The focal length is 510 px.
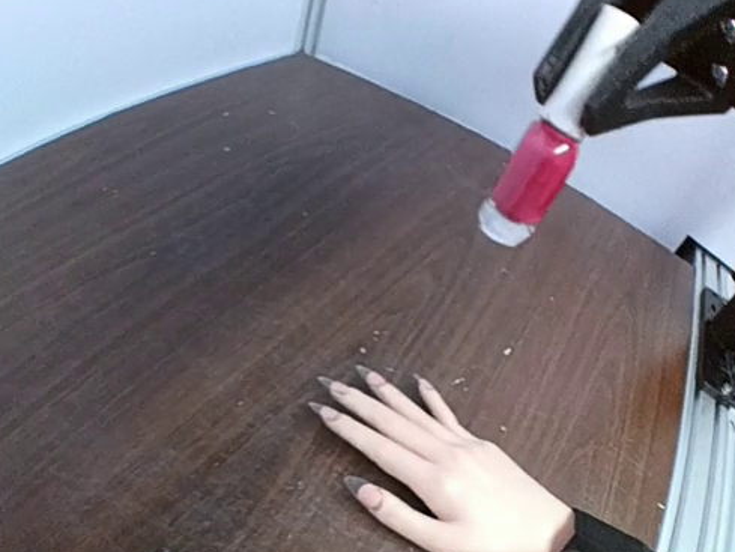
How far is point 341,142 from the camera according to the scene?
0.60 m

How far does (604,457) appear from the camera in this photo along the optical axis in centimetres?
34.9

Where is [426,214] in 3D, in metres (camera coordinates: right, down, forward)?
(0.061, -0.064, 0.523)

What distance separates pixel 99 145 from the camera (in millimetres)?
493

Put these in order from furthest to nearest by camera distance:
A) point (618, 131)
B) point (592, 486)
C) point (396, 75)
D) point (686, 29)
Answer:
point (396, 75) > point (618, 131) > point (592, 486) > point (686, 29)

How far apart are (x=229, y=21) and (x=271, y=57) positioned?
133 mm

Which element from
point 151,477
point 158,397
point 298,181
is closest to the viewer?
point 151,477

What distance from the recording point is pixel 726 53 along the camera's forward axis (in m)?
0.13

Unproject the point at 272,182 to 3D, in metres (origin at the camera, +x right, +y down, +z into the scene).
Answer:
(-0.095, -0.095, 0.503)

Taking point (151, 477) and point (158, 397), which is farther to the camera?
point (158, 397)

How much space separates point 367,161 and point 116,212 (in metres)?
0.28

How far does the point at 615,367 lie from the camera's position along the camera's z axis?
426 mm

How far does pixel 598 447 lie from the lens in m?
0.36

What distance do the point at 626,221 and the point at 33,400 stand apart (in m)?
0.70

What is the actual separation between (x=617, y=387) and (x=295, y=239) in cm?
31.8

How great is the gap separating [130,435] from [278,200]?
272 mm

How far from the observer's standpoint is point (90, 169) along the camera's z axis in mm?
460

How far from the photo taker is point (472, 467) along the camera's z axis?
0.29 m

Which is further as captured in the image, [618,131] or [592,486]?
[618,131]

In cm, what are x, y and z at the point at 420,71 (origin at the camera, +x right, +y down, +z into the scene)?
(8.4, -32.8, 76.6)

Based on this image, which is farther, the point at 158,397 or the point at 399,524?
the point at 158,397

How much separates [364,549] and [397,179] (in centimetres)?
39.9

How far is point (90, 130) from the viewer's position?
0.51 m
